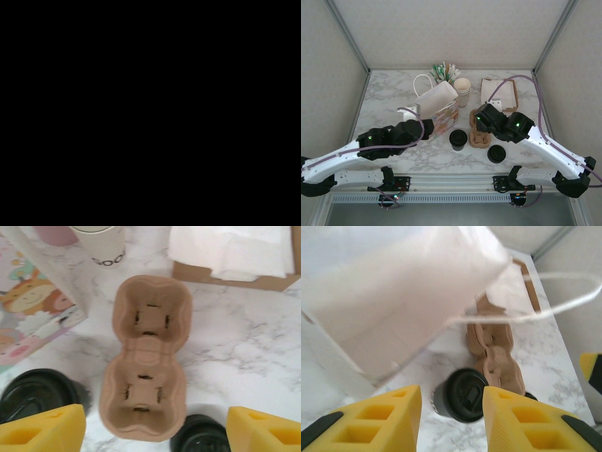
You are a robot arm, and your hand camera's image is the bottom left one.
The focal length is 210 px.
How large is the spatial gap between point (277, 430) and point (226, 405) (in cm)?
28.3

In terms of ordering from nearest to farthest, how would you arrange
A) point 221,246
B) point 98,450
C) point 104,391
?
point 104,391
point 98,450
point 221,246

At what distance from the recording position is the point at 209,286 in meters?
0.377

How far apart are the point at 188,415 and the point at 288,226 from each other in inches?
14.67

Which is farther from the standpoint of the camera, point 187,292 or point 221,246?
point 221,246

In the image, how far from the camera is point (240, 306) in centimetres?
36.8

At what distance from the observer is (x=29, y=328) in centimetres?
28.6

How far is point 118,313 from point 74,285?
152mm

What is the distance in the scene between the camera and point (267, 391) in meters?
0.335

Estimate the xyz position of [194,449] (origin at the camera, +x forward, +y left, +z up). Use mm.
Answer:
(271, -57, -143)

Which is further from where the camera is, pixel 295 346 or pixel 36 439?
pixel 295 346

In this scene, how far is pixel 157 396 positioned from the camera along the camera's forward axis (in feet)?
0.976

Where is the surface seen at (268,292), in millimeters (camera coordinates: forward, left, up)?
(372, -215, 84)

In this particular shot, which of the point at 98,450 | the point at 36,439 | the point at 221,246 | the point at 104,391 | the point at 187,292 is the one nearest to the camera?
the point at 36,439

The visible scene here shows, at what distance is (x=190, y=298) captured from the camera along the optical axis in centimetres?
28.8

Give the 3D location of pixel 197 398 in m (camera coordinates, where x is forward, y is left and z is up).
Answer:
(0.334, -0.075, -0.095)

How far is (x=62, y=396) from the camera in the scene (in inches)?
8.72

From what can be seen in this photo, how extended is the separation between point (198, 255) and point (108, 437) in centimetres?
32.3

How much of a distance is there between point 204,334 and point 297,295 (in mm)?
189

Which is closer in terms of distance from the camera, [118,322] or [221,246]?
[118,322]

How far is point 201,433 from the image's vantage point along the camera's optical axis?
0.272 m

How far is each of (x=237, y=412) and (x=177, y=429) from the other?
18.8 centimetres

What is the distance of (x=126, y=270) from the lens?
1.267 ft
